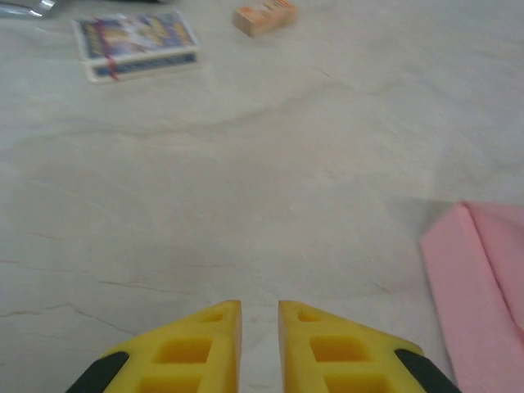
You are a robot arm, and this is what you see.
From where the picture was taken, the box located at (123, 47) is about 10 in away.
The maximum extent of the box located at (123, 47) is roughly 3 in.
